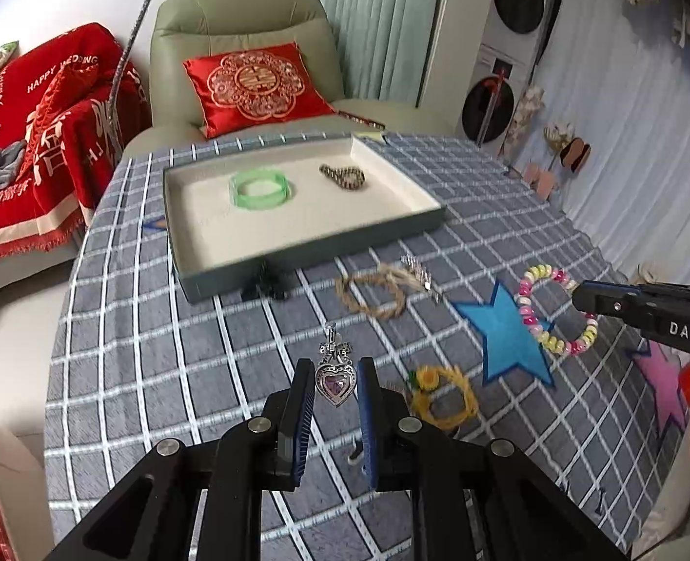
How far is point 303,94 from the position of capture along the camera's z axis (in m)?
0.839

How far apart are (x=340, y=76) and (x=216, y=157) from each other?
1.038 meters

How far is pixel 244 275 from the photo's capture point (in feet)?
0.803

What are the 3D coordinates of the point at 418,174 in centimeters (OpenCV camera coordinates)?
(11.9, -17.2, 45.8)

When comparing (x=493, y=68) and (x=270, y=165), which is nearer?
(x=270, y=165)

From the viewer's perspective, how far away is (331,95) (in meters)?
1.079

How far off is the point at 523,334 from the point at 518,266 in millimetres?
109

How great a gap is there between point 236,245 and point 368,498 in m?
0.249

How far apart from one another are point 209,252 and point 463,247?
0.933ft

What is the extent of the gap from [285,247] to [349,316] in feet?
0.260

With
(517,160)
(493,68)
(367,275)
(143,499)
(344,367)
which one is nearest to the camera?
(143,499)

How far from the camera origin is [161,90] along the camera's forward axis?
30.23 inches

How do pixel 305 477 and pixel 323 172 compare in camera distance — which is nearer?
pixel 305 477

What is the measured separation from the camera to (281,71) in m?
0.808

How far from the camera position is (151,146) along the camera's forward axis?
551mm

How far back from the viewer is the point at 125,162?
39.1 cm

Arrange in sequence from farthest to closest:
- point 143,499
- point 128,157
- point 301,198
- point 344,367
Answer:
point 128,157
point 301,198
point 344,367
point 143,499

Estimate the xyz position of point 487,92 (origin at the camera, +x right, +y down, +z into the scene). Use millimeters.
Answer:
(807, -1063, 1317)

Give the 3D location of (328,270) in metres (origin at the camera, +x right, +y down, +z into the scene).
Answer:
(-0.016, -0.009, 0.283)

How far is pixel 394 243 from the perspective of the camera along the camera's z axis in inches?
12.77

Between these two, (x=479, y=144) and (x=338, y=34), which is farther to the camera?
(x=479, y=144)

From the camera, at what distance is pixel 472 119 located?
1483 mm

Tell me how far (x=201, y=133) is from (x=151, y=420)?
0.869 m
